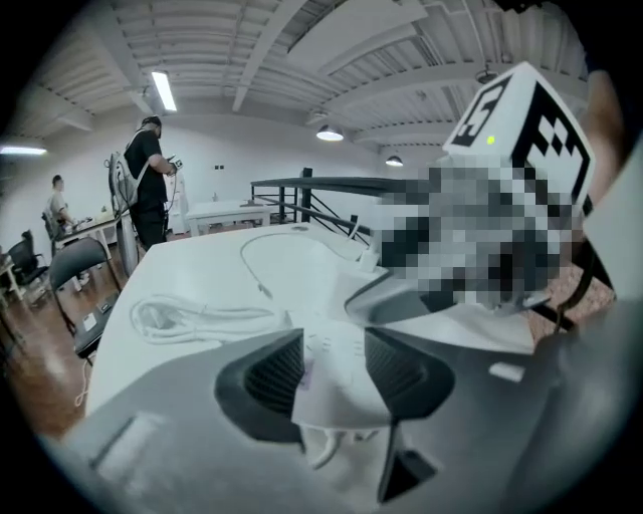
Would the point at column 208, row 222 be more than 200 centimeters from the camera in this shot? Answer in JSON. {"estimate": false}
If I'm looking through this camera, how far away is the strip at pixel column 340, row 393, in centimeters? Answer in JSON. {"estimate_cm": 9.4}
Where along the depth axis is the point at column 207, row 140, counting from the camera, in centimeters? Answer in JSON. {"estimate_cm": 215.4}
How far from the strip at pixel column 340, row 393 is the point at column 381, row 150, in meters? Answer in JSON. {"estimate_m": 6.426}
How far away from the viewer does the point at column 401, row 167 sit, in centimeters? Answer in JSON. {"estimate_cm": 443.3}
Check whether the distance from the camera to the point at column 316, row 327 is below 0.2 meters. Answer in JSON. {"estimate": true}
